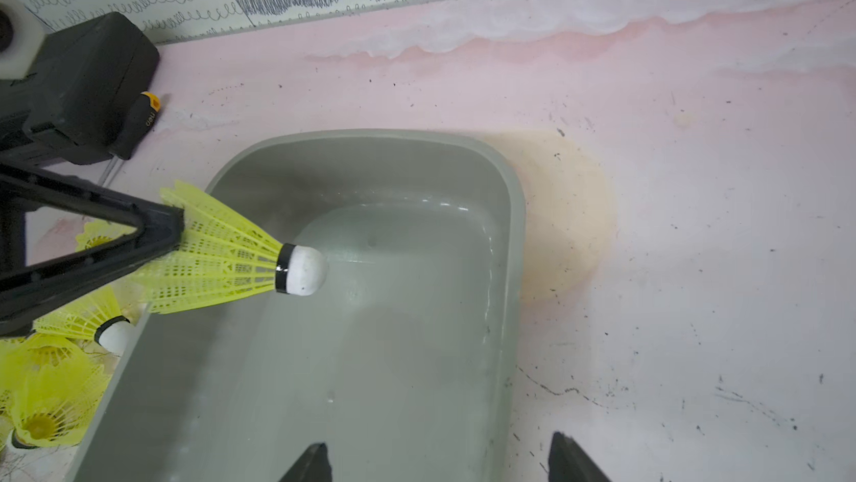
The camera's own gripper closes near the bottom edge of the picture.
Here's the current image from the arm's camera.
Prompt: How far forward is the neon-yellow shuttlecock at pixel (58, 395), measured from the fingertips along where the gripper points? No need to be exact.
Response: 6 in

Prompt: left/right distance from the fingertips to the neon-yellow shuttlecock at pixel (58, 395)
No need to be exact.
Response: left: 13 in

